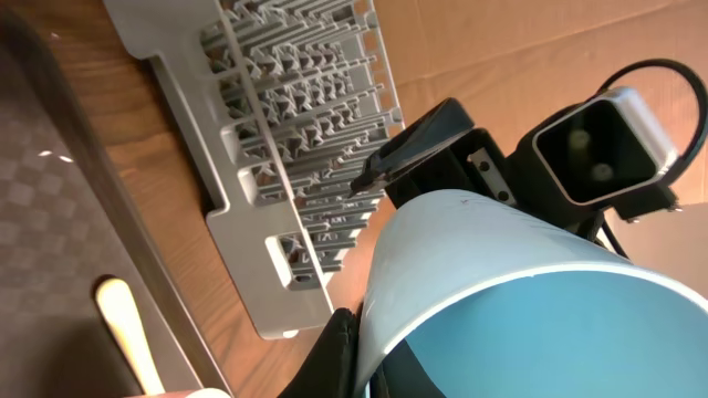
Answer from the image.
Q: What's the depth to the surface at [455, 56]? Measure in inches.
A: 31
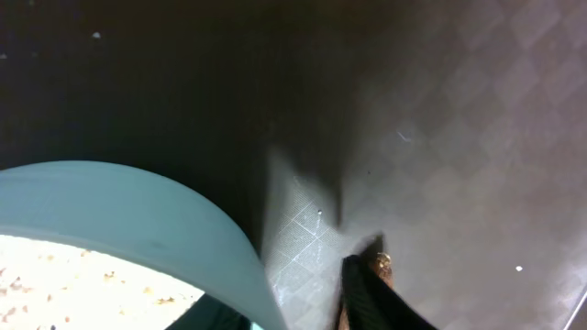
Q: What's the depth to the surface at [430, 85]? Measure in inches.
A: 3
